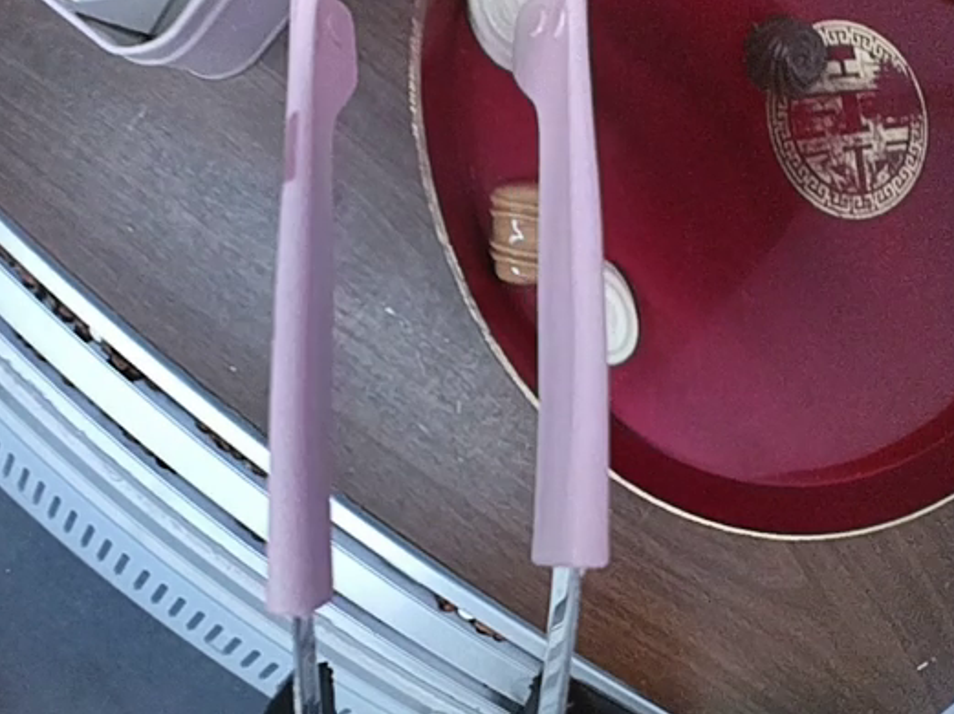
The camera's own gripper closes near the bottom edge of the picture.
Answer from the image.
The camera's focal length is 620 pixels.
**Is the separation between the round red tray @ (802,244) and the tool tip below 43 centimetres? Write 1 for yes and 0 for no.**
1

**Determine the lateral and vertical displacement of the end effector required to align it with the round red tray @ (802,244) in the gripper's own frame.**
right: 13.2 centimetres, up: 4.9 centimetres

